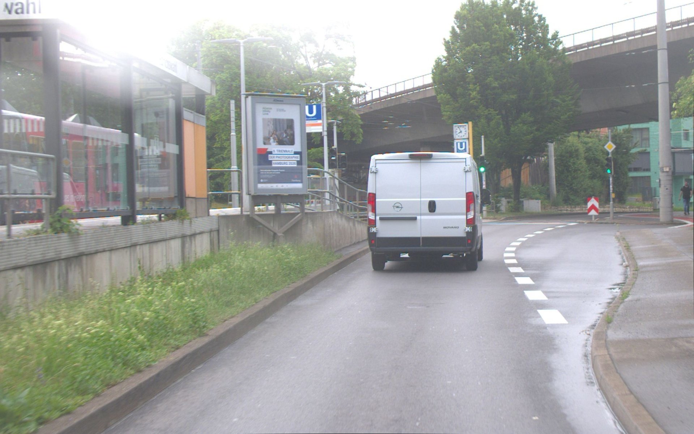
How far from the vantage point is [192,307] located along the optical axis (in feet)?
42.1

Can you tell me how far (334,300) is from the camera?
56.3ft

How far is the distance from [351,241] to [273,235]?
4.30 metres

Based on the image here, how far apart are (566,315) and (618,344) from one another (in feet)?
11.9

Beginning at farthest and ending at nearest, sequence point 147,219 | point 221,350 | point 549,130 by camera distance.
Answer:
1. point 549,130
2. point 147,219
3. point 221,350

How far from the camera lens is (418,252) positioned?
22.4 metres

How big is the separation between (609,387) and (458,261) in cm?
1377

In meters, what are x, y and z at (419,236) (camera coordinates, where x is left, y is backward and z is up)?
(-1.36, -22.38, -0.43)

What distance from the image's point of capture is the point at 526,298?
670 inches

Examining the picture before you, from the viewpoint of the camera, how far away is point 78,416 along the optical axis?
7607 millimetres

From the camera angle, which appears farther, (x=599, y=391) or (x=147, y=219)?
(x=147, y=219)

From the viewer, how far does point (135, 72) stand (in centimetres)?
1777

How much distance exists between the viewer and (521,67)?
2544 inches

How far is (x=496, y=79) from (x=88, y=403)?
55.8 m

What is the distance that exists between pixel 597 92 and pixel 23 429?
242 feet

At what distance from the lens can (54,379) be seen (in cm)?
832

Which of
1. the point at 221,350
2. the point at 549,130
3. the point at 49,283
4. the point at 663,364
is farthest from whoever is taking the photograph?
the point at 549,130

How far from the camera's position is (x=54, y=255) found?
1314 centimetres

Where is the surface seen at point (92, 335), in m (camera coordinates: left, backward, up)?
(2.04, -10.03, -0.99)

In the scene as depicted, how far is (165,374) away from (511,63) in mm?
55450

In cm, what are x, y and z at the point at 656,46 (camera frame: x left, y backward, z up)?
(-1676, -6658, 889)

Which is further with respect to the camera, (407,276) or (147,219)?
(407,276)

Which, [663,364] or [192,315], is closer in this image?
[663,364]
